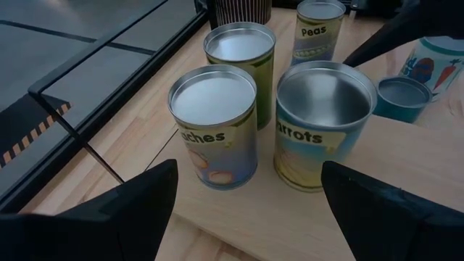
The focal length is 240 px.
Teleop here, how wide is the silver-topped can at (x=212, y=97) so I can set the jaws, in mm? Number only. 58
